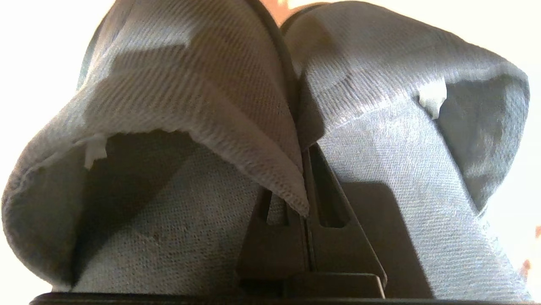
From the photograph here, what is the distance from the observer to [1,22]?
0.281 meters

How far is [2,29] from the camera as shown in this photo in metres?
0.283

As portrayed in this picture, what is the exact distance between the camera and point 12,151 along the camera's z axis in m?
0.344

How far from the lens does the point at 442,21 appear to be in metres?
0.240
